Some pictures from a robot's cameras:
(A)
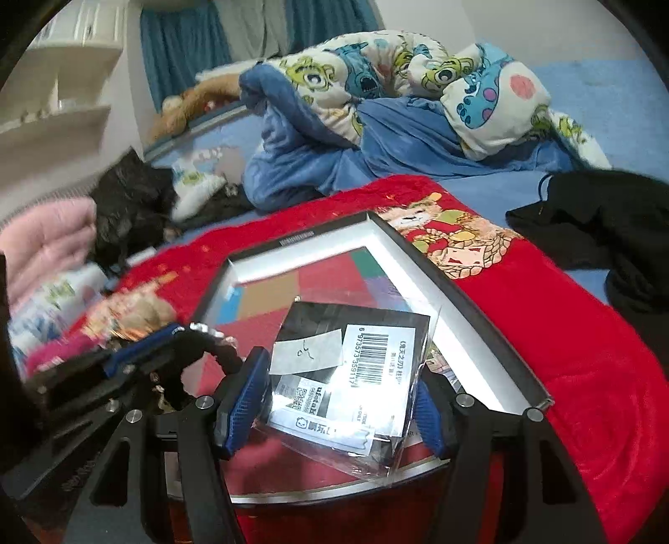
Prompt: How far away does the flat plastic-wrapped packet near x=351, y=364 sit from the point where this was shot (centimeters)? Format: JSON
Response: {"answer_cm": 9.9}

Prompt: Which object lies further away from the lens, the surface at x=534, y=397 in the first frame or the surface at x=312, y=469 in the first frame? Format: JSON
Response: {"answer": "surface at x=312, y=469 in the first frame"}

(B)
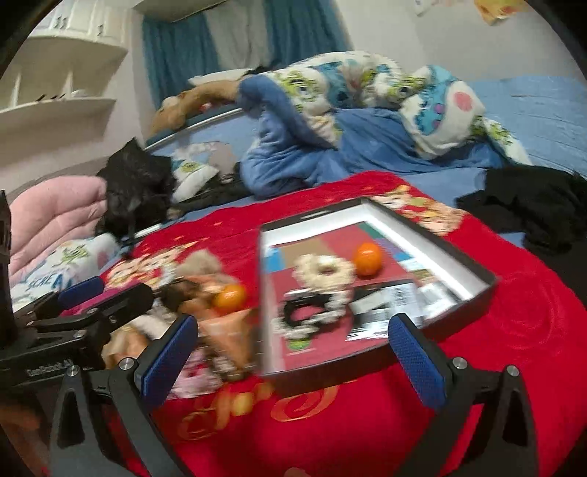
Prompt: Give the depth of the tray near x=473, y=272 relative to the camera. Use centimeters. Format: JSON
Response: {"answer_cm": 16.5}

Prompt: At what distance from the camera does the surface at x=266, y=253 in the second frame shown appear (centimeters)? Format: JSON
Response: {"answer_cm": 36.5}

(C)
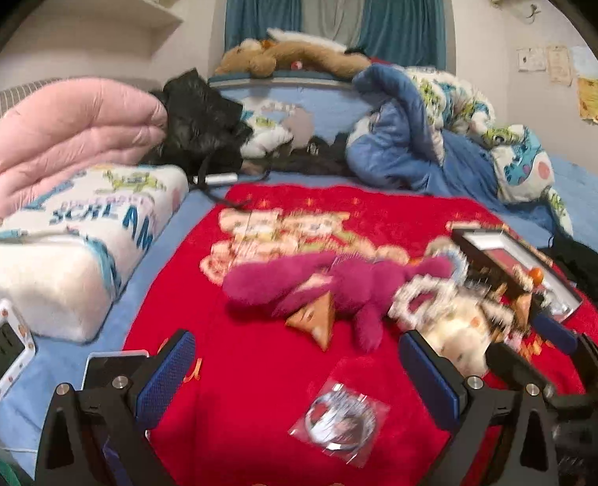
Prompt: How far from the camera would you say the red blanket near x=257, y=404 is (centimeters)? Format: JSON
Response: {"answer_cm": 16.2}

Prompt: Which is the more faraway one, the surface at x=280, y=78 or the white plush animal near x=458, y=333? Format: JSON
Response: {"answer": "surface at x=280, y=78"}

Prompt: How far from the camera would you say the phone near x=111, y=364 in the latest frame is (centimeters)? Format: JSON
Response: {"answer_cm": 15.5}

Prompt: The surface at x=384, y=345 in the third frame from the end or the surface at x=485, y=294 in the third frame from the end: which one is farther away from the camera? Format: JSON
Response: {"answer": "surface at x=485, y=294 in the third frame from the end"}

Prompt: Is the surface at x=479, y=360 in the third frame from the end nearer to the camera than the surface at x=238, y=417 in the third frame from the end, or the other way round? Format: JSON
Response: {"answer": "surface at x=238, y=417 in the third frame from the end"}

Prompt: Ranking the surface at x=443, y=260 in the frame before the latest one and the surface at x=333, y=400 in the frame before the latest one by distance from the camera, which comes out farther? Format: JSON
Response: {"answer": "surface at x=443, y=260 in the frame before the latest one"}

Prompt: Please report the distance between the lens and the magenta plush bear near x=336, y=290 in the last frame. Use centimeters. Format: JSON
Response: {"answer_cm": 23.7}

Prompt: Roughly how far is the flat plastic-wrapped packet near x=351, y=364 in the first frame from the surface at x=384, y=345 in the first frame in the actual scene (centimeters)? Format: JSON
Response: {"answer_cm": 1.5}

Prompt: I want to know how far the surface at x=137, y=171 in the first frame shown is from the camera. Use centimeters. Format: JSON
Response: {"answer_cm": 93.0}

